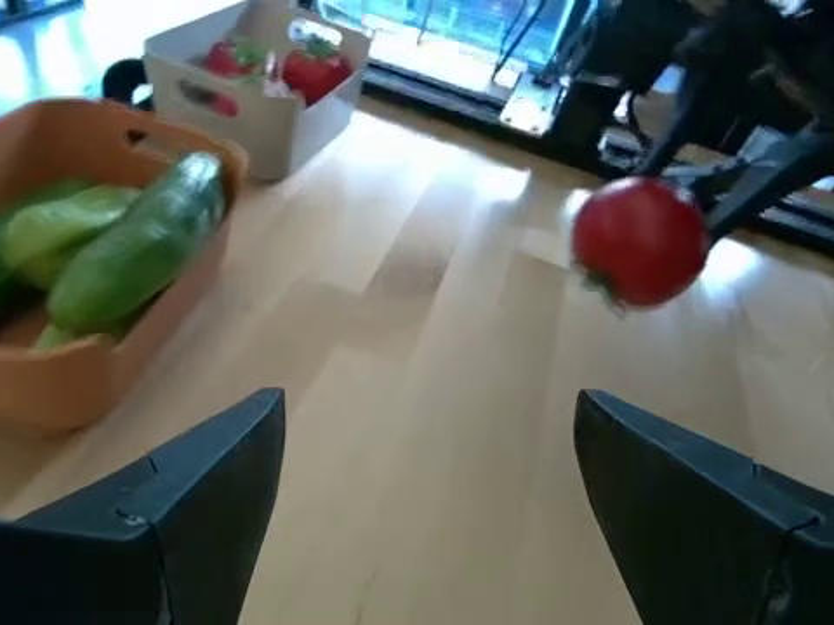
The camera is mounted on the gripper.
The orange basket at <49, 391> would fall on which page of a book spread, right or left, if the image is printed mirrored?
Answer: right
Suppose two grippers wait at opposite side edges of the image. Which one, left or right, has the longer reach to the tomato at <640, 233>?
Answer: left
